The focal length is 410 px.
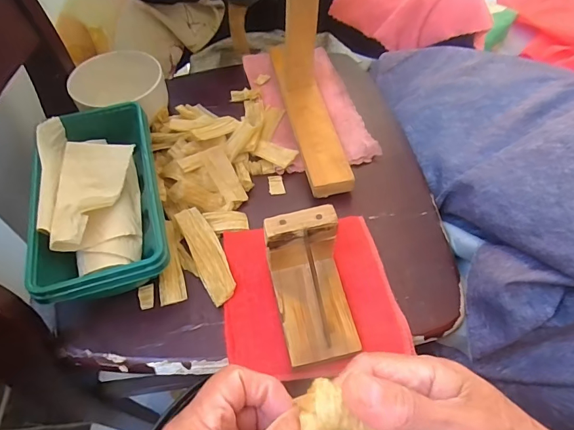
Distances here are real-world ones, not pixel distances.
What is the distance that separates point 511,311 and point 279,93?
0.37 m

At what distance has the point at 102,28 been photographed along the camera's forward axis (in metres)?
0.58

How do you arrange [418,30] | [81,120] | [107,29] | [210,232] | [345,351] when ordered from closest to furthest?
1. [345,351]
2. [210,232]
3. [81,120]
4. [107,29]
5. [418,30]

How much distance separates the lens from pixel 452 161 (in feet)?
1.50

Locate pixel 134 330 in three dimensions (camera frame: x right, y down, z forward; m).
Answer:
(-0.138, 0.105, 0.372)

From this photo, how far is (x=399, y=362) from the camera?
229 mm

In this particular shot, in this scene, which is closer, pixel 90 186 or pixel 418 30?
pixel 90 186

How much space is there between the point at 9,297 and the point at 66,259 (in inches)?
2.66

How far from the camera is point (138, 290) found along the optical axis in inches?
15.25

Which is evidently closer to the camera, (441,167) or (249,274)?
(249,274)

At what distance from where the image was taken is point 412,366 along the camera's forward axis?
22.5cm

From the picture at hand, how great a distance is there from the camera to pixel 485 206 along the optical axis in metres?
0.38

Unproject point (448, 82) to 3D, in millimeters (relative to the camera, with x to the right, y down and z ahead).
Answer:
(207, -170, 523)

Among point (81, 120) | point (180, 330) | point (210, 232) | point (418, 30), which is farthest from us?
point (418, 30)

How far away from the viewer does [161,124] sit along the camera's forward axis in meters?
0.50

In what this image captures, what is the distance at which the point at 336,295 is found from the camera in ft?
1.19

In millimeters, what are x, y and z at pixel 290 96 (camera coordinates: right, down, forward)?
(5, -147, 508)

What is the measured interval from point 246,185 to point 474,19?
0.52 m

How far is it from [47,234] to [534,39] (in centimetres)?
145.5

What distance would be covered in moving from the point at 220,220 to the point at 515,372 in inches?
12.65

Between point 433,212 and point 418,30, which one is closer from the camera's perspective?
point 433,212

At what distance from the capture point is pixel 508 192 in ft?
1.17

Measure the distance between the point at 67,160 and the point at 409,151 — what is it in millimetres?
382
